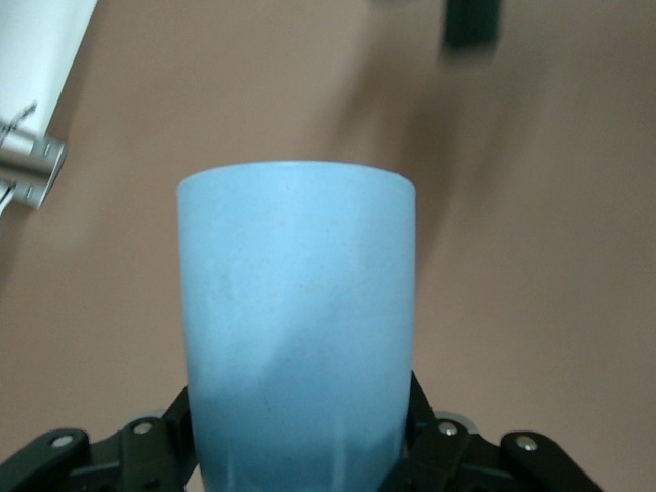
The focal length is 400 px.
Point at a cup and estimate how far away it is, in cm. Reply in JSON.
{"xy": [297, 250], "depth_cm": 9.7}
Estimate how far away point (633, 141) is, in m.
0.42
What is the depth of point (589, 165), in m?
0.43
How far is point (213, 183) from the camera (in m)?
0.10
